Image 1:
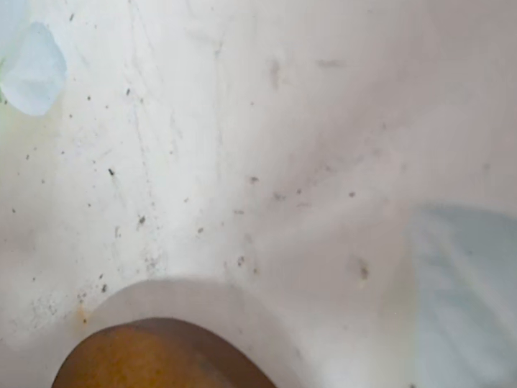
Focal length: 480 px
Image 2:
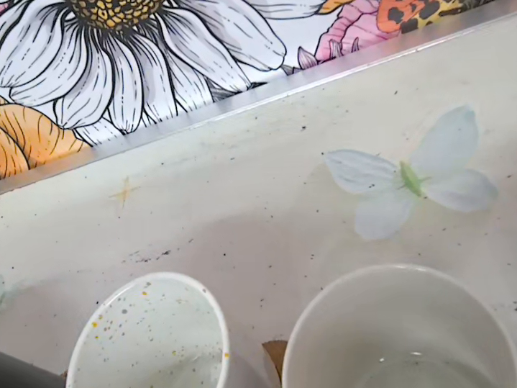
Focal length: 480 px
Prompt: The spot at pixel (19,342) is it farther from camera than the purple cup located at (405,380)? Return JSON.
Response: {"value": true}

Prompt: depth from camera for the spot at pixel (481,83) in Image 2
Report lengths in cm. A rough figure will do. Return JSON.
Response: {"value_cm": 37}

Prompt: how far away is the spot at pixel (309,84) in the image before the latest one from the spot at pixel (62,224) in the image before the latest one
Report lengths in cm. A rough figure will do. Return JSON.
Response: {"value_cm": 10}

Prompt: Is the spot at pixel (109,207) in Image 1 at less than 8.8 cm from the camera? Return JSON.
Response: {"value": false}

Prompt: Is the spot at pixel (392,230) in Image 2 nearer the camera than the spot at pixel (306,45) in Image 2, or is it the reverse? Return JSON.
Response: {"value": "spot at pixel (392,230) in Image 2"}

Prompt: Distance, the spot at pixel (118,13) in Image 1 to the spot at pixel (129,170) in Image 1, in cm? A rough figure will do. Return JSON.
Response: {"value_cm": 4}

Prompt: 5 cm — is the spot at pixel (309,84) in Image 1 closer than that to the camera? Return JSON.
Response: {"value": false}

